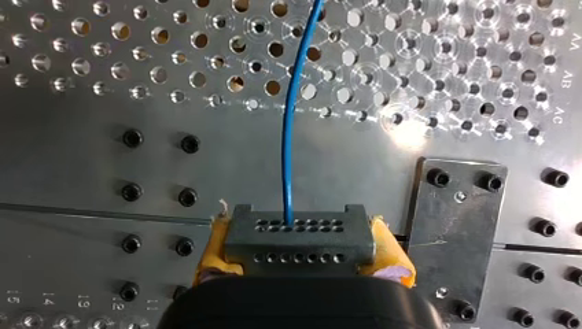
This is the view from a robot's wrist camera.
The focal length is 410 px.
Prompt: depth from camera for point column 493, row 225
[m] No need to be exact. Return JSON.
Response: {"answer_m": 0.24}

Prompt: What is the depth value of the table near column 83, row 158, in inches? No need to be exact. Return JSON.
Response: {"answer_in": 9}

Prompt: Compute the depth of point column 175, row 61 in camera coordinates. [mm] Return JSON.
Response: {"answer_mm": 218}

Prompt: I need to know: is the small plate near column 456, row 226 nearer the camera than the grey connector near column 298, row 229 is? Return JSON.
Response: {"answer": false}

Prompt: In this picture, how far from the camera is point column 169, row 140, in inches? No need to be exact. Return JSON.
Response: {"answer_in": 9}

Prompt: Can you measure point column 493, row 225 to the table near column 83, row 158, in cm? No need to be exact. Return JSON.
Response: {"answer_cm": 23}

